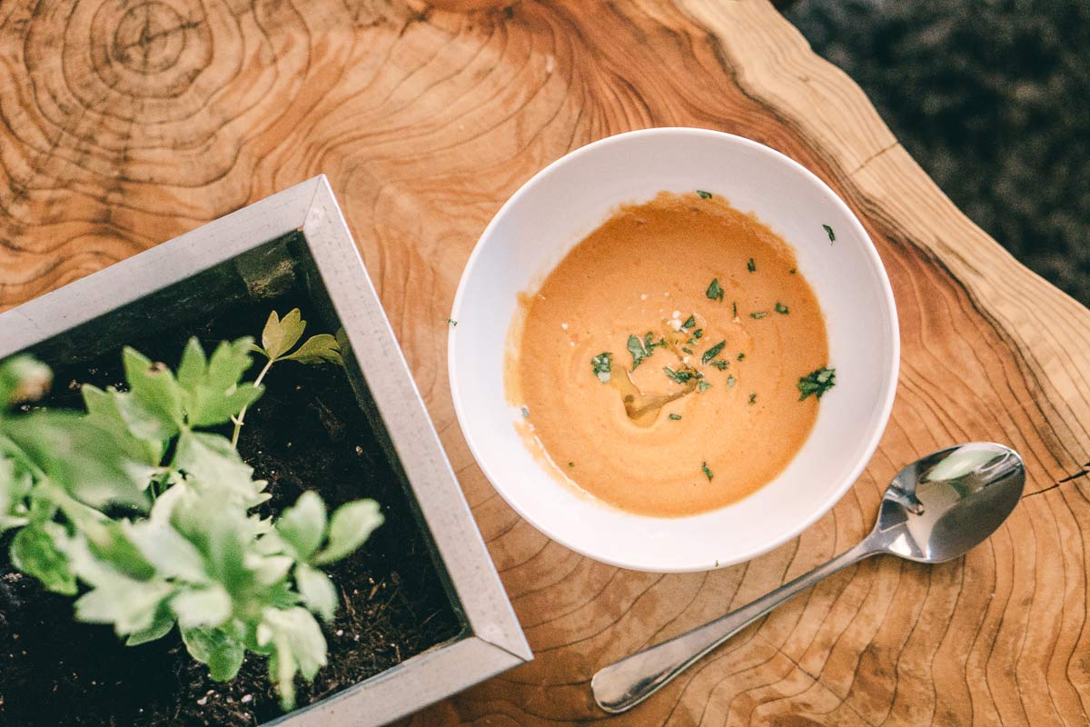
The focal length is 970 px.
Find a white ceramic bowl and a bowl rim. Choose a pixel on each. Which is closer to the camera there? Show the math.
White ceramic bowl: pixel (579, 214), depth ≈ 36.3 cm
Bowl rim: pixel (868, 257), depth ≈ 32.9 cm
Compare the depths: 32.9 < 36.3
Closer to the camera: bowl rim
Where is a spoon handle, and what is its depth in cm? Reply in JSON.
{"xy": [698, 641], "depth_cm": 35.6}
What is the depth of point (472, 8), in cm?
37.1
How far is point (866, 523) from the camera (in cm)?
36.5
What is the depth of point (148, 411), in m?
0.223
